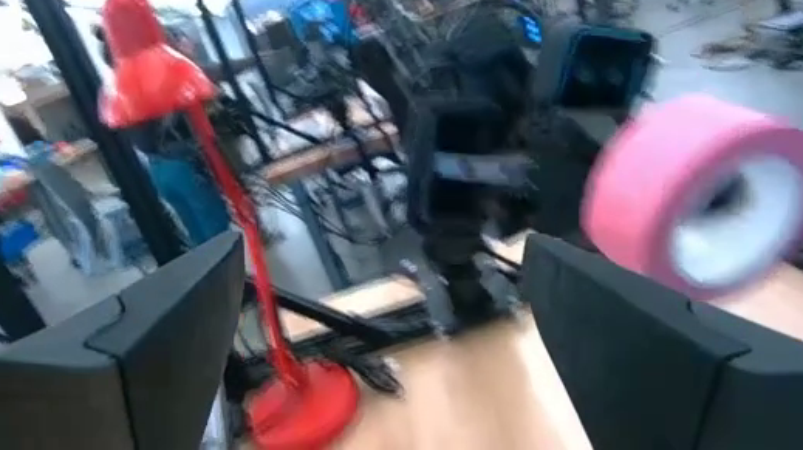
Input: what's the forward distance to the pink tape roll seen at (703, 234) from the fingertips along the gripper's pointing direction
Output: It's 3.8 centimeters.
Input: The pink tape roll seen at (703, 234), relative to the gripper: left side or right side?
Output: Right, as far as I can tell.
